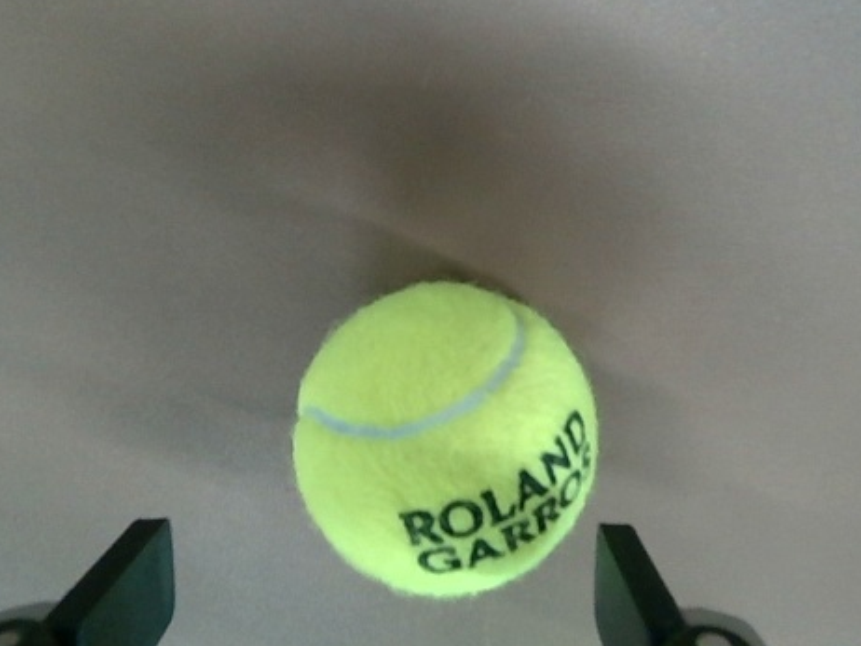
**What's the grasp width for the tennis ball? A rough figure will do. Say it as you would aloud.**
Six centimetres.

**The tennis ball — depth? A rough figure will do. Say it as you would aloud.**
Thirteen centimetres.

